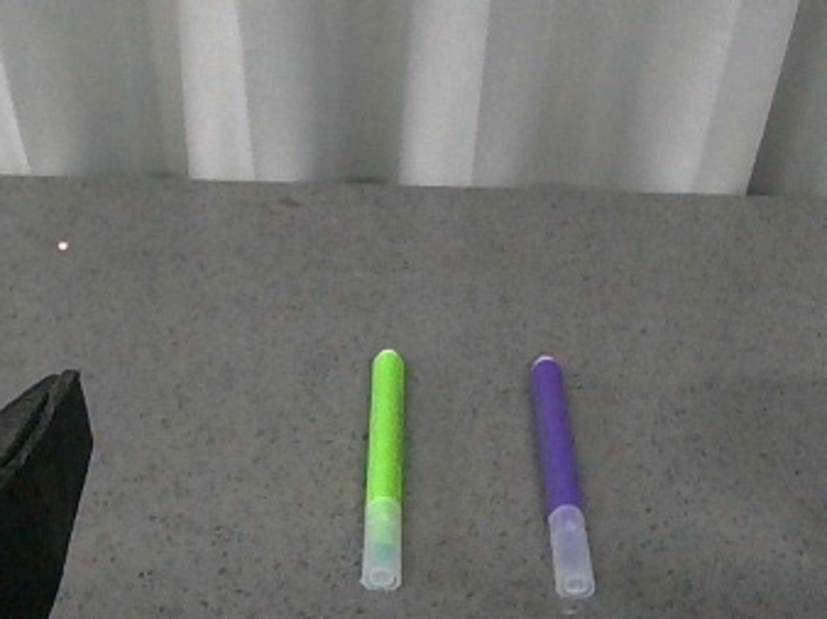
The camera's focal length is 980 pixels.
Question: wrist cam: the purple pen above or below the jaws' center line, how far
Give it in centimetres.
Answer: 25.2 cm down.

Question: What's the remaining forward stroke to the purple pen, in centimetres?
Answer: Roughly 24.1 cm.

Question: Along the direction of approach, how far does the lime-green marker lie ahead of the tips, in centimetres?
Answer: Roughly 24.3 cm.

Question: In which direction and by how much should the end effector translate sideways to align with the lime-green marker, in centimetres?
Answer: 0.8 cm to the left.

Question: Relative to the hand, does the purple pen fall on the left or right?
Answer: Right.

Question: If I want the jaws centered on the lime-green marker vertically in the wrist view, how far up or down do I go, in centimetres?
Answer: 24.7 cm down.

